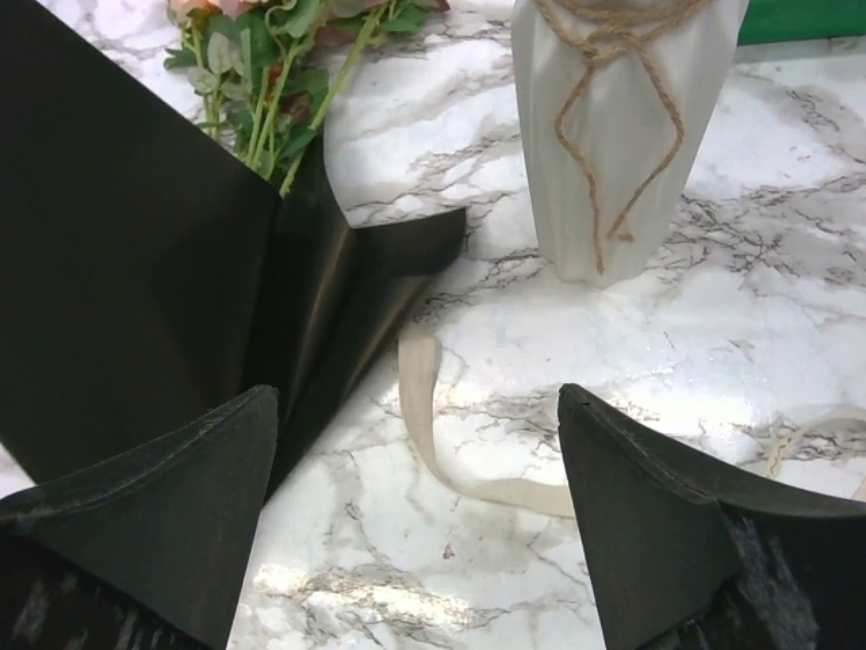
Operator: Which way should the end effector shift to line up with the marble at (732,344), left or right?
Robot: The marble at (732,344)? right.
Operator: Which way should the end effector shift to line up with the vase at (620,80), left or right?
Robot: The vase at (620,80)? right.
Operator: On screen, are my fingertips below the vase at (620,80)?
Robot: Yes.
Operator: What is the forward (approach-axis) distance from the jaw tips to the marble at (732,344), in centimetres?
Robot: About 11.8 centimetres along the axis.
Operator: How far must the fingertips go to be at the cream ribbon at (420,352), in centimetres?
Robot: Something like 21.9 centimetres.
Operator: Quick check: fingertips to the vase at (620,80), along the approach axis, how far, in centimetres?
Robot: That'd be 8.6 centimetres.
